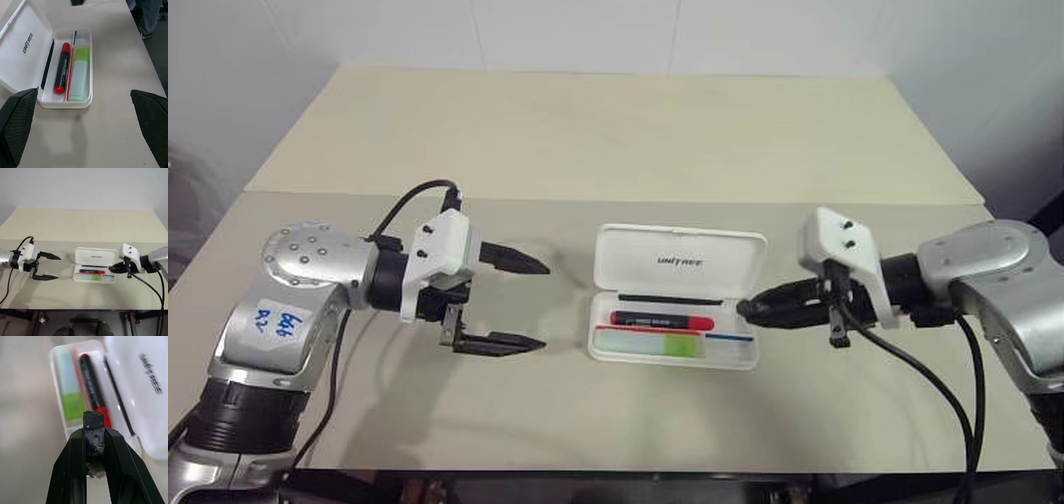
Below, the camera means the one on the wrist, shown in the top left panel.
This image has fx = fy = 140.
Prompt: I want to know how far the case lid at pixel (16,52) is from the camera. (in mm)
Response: roughly 177 mm

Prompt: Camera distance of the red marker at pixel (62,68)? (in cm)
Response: roughly 23.0 cm

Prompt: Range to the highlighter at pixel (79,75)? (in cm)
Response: roughly 22.0 cm

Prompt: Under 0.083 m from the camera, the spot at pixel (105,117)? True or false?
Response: false

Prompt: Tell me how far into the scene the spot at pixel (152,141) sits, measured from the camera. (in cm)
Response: roughly 7.9 cm

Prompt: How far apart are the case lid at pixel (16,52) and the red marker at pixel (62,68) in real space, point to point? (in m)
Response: roughly 0.077 m

